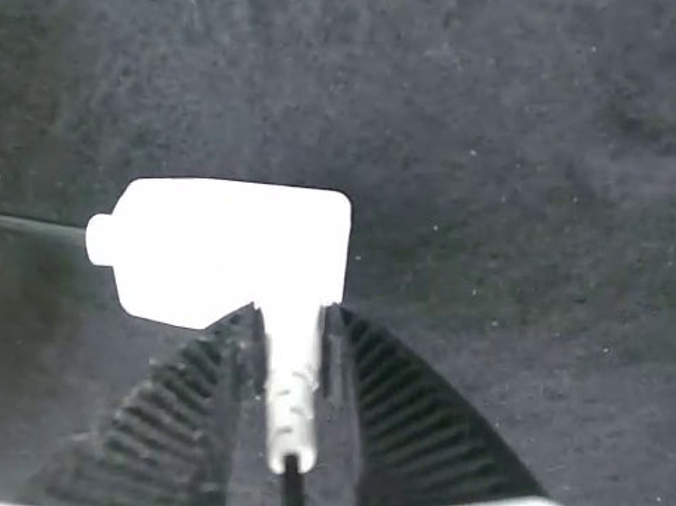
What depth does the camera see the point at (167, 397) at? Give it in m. ~0.10 m.
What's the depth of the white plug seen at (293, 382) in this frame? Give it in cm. ~12 cm.
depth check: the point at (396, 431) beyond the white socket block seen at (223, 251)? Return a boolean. False
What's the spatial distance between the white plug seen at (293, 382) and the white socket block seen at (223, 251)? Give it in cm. ~4 cm.
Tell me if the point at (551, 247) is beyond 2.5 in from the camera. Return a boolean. True
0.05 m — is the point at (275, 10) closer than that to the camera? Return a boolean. False
